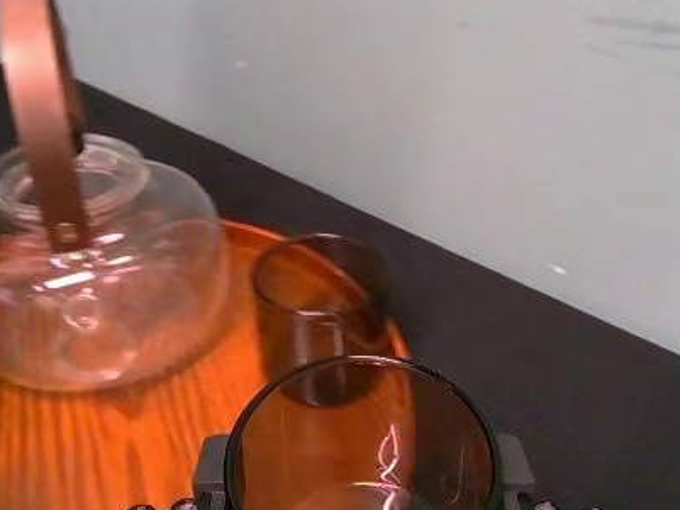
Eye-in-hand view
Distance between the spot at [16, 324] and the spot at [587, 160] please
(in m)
Just about 0.302 m.
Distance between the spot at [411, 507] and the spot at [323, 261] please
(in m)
Just about 0.168 m.
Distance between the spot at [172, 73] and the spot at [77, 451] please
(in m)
Just about 0.419 m.
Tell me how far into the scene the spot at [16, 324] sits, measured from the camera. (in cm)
About 30.3 cm.
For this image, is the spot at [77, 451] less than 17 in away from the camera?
Yes
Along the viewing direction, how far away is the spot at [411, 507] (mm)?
The spot at [411, 507] sits about 193 mm away.
